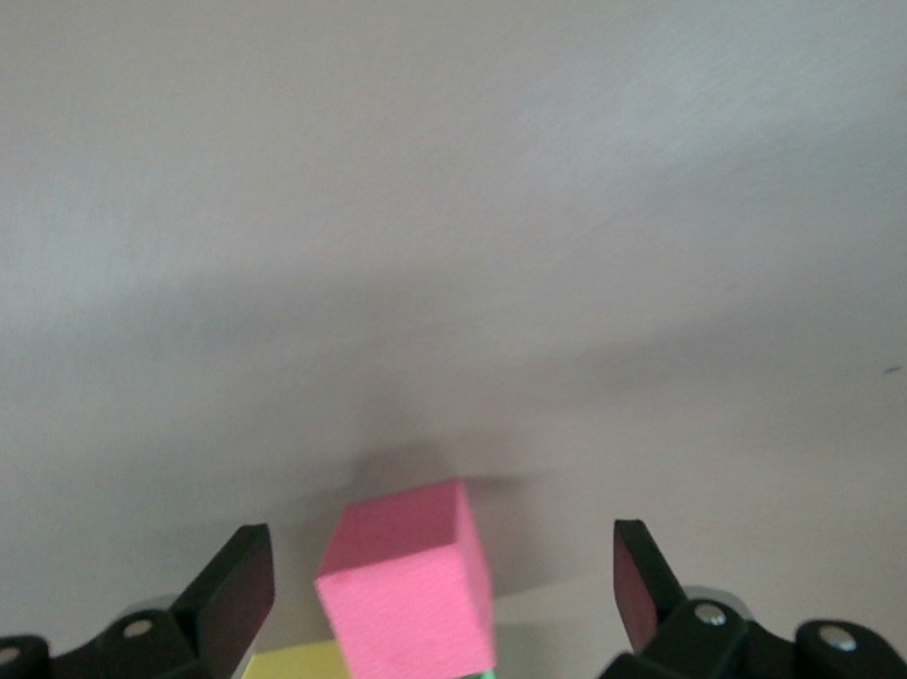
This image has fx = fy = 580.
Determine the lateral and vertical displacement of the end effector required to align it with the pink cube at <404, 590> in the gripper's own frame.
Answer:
left: 2 centimeters; down: 5 centimeters
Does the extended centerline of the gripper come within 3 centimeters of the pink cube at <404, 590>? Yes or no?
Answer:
no
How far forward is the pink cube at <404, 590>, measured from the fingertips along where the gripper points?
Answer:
approx. 5 centimeters
